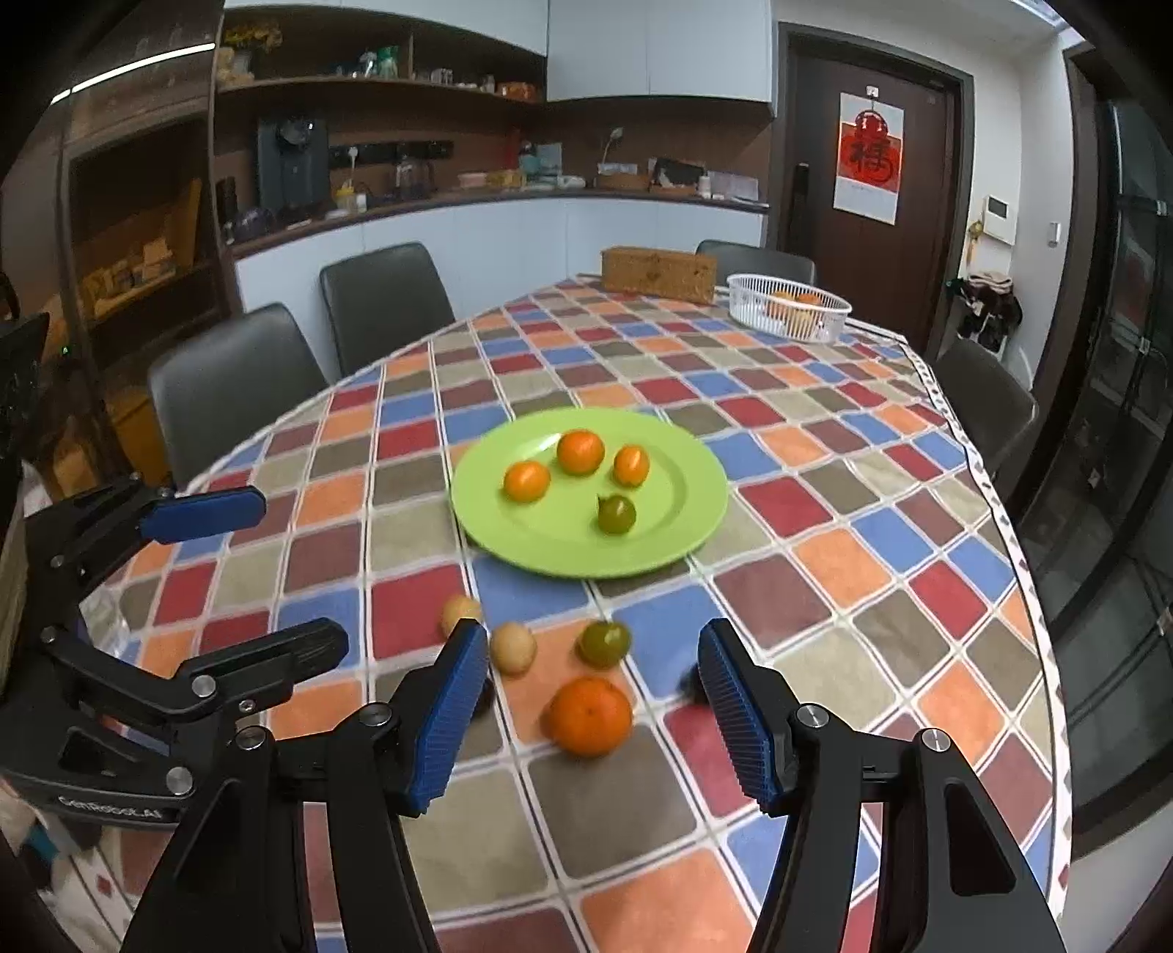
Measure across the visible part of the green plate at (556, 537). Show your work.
Actual size ≈ 21.5 cm
Opposite edges: (451, 493), (726, 493)
Size in pixels = 726 − 451 = 275 px
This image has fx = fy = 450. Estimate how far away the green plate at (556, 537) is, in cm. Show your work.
Distance from the camera = focal length × actual size / size in pixels = 450 × 21.5 / 275 = 35.2 cm
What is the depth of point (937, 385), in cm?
63.1
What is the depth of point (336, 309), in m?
0.907
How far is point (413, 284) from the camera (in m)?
1.080
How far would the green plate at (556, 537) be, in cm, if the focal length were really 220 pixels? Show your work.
Distance from the camera = focal length × actual size / size in pixels = 220 × 21.5 / 275 = 17.2 cm
